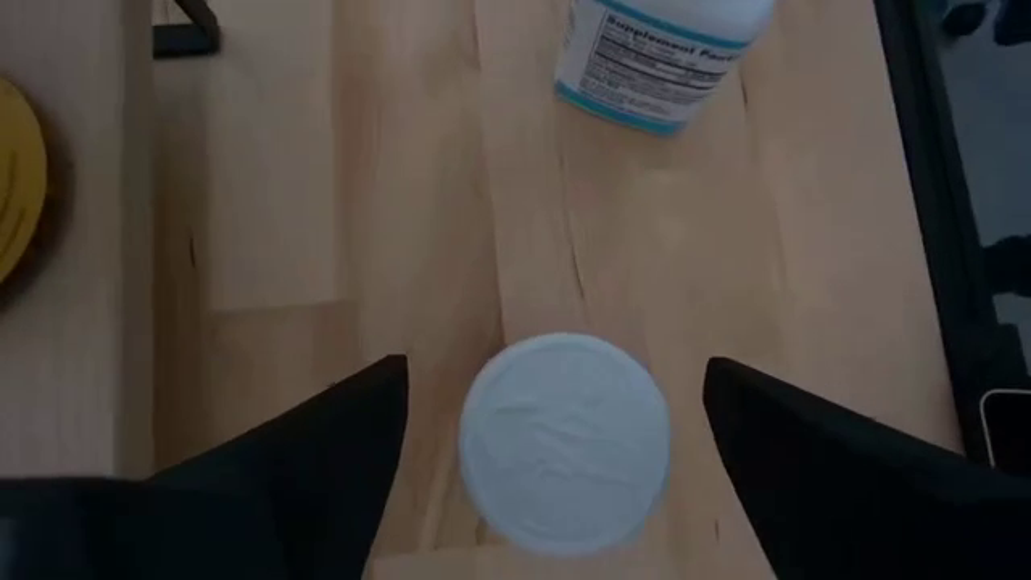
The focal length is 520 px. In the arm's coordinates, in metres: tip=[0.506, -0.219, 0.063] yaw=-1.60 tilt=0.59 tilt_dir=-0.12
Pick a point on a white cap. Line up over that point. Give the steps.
White cap: at (563, 427)
Going straight down, the gripper lands at: (567, 385)
Offset right in the image ≈ -0.005 m
Offset up in the image ≈ -0.008 m
Image right, in the arm's axes = (cos(yaw), sin(yaw)) = (cos(-1.60), sin(-1.60)) = (-0.029, -1.000)
Image up, in the arm's axes = (-sin(yaw), cos(yaw)) = (1.000, -0.029)
Move = offset right × image right + offset up × image up = -0.005 × (-0.029, -1.000) + (-0.008) × (1.000, -0.029) = (-0.008, 0.005) m
New position = tip + move = (0.506, -0.219) + (-0.008, 0.005) = (0.498, -0.214) m
Distance to move = √((-0.008)² + 0.005²) = 0.009 m
Lined up before the move (within 0.02 m)? 0.009 < 0.02, so yes
